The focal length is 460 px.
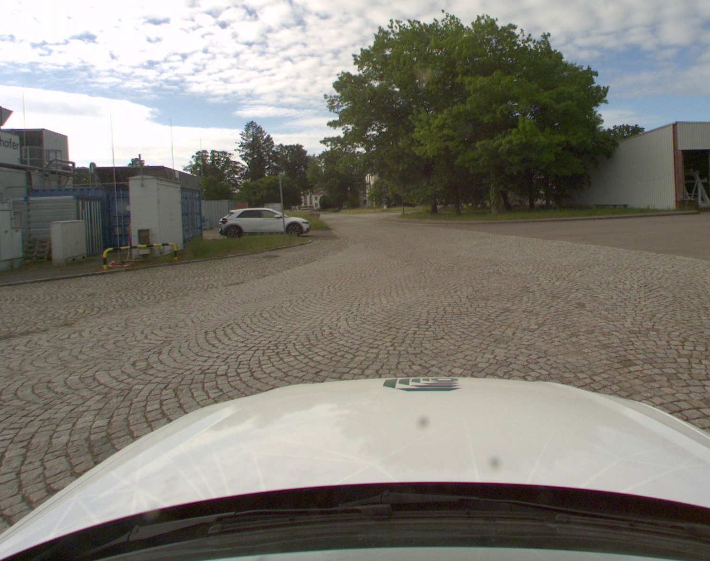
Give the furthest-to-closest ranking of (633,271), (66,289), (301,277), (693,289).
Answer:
1. (66,289)
2. (301,277)
3. (633,271)
4. (693,289)

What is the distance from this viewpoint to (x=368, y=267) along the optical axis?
1111 cm

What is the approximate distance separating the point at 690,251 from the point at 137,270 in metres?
14.7

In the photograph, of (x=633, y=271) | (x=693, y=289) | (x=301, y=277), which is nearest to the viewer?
(x=693, y=289)

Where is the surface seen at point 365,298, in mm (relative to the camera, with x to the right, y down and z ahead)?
(222, 266, 7385)

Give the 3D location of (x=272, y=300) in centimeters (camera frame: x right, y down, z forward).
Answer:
(-129, 29, 793)

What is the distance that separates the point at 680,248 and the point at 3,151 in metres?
24.4

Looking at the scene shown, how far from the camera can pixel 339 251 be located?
16957mm

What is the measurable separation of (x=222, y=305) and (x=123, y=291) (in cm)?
430

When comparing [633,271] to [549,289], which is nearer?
[549,289]

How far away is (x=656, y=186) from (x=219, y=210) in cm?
3475

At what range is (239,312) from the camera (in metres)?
7.26

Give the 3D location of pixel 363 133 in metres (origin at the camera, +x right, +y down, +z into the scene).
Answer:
(0.83, -11.56, 35.53)

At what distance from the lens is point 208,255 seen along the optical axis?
16121 mm

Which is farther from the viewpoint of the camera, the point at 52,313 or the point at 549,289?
the point at 52,313

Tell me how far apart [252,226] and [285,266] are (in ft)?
36.3

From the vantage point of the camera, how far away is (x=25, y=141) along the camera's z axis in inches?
860

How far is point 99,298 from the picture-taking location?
1054 cm

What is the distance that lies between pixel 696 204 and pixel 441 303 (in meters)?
27.0

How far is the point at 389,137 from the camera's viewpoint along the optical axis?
3711 cm

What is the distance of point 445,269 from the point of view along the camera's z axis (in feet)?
32.8

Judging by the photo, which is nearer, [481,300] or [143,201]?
[481,300]

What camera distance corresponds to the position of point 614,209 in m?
28.8
